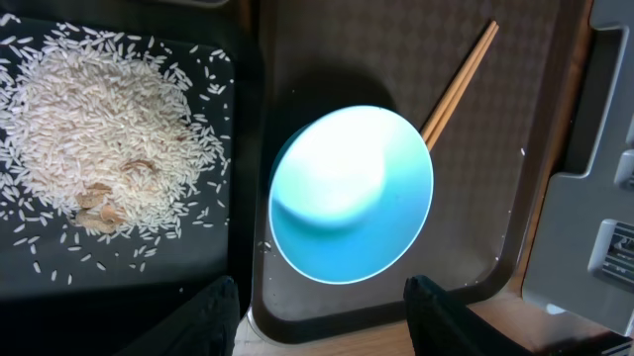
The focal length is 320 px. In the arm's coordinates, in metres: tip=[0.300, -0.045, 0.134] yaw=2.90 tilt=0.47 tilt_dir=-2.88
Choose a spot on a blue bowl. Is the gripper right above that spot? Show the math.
Blue bowl: at (353, 183)
Spot straight below the gripper: (235, 184)
Gap right in the picture ≈ 0.090 m
Gap up in the picture ≈ -0.008 m
Picture right, in the arm's axes = (cos(yaw), sin(yaw)) = (cos(2.90), sin(2.90)) = (-0.971, 0.239)
Picture up, in the arm's axes = (-sin(yaw), cos(yaw)) = (-0.239, -0.971)
Move = gap right × picture right + gap up × picture up = 0.090 × (-0.971, 0.239) + (-0.008) × (-0.239, -0.971) = (-0.085, 0.029) m
Goal = tip + move = (0.300, -0.045) + (-0.085, 0.029) = (0.215, -0.016) m
Distance to move = √((-0.085)² + 0.029²) = 0.090 m
Lined up (within 0.02 m)? 0.090 ≥ 0.02, so no
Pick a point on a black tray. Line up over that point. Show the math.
Black tray: at (86, 321)
Spot straight below the gripper: (235, 184)
Gap right in the picture ≈ -0.094 m
Gap up in the picture ≈ -0.078 m
Picture right, in the arm's axes = (cos(yaw), sin(yaw)) = (cos(2.90), sin(2.90)) = (-0.971, 0.239)
Picture up, in the arm's axes = (-sin(yaw), cos(yaw)) = (-0.239, -0.971)
Move = gap right × picture right + gap up × picture up = -0.094 × (-0.971, 0.239) + (-0.078) × (-0.239, -0.971) = (0.110, 0.053) m
Goal = tip + move = (0.300, -0.045) + (0.110, 0.053) = (0.410, 0.008) m
Distance to move = √(0.110² + 0.053²) = 0.122 m
Already lined up (within 0.02 m)? 0.122 ≥ 0.02, so no
